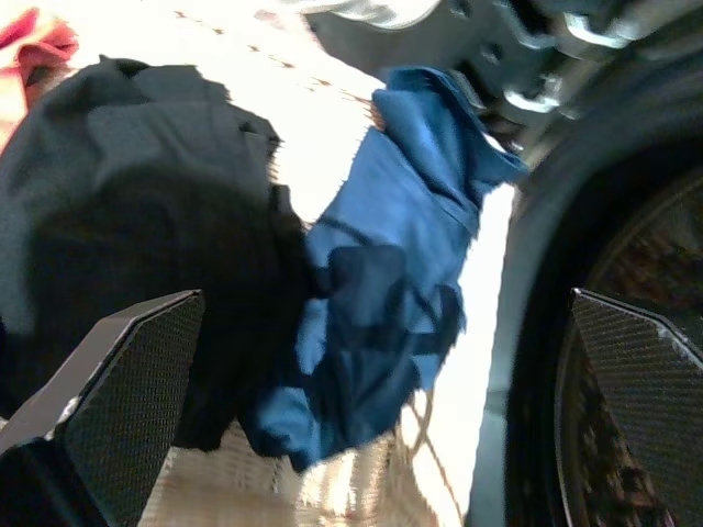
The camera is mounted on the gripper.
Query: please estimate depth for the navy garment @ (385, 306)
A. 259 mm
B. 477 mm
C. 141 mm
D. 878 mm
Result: A
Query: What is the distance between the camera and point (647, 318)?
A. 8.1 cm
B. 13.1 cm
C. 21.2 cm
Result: A
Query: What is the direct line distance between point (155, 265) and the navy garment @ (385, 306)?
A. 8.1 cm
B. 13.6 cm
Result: B
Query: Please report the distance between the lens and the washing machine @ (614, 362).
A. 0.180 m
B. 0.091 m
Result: B
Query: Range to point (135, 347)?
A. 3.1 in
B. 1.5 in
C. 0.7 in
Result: A
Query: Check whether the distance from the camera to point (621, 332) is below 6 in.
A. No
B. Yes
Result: B
